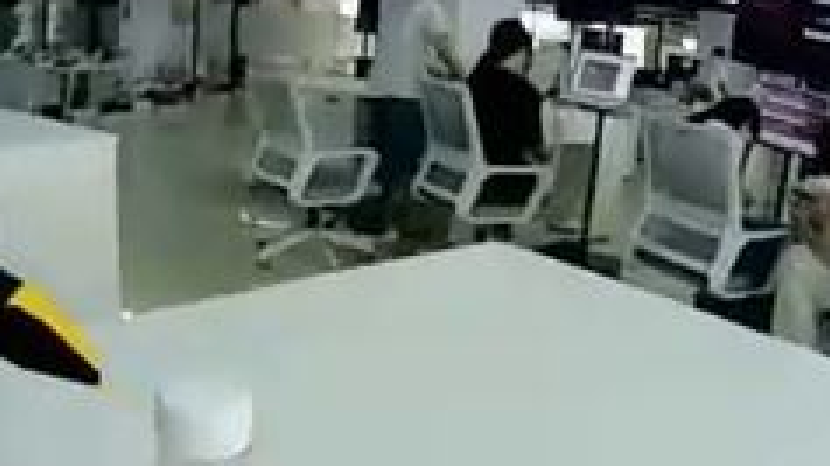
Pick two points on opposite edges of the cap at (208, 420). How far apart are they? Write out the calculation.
Physical size: about 3.1 cm
Edges: (155, 420), (250, 420)
Size in the image = 250 - 155 = 95 px
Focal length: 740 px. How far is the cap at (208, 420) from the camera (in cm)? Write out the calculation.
Distance from the camera = focal length * physical size / size in the image = 740 * 3.1 / 95 = 24.1 cm
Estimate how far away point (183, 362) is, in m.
0.68
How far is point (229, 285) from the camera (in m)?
3.20
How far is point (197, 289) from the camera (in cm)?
315.1
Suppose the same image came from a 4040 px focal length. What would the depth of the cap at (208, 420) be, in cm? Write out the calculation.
Distance from the camera = focal length * physical size / size in the image = 4040 * 3.1 / 95 = 131.8 cm
